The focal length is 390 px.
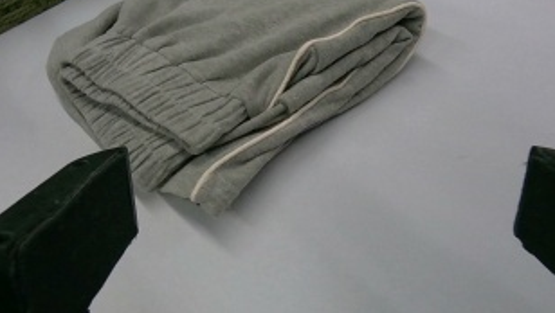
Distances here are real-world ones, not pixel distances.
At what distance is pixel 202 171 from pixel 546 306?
16.7 cm

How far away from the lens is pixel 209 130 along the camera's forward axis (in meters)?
0.21

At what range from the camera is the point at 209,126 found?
217 millimetres

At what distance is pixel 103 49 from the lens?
0.28m

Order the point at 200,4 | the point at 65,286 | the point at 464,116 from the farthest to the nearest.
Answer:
the point at 200,4 → the point at 464,116 → the point at 65,286

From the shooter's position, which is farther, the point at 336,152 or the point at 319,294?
the point at 336,152

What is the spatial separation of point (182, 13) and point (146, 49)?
5.5 cm

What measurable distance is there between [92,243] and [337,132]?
7.08 inches

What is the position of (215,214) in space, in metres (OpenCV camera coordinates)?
(-0.031, 0.029, 0.199)

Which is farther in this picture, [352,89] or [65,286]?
[352,89]

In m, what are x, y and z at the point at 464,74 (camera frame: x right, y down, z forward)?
(0.121, -0.053, 0.248)

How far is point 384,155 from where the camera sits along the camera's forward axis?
22.4 cm

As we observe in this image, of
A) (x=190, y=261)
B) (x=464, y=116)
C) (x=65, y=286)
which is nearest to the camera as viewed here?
(x=65, y=286)

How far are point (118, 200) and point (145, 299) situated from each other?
0.13 metres

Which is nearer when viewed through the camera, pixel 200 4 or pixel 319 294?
pixel 319 294

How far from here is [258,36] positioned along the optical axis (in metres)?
0.27

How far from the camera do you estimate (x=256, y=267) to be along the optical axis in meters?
0.20

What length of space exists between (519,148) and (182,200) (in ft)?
0.63

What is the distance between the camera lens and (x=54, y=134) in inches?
11.09

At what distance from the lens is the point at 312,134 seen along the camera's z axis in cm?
24.2

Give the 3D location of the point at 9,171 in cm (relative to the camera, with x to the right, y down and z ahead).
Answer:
(-18.0, 1.0, 26.7)

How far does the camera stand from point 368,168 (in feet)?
0.72

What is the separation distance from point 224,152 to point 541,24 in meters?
0.24
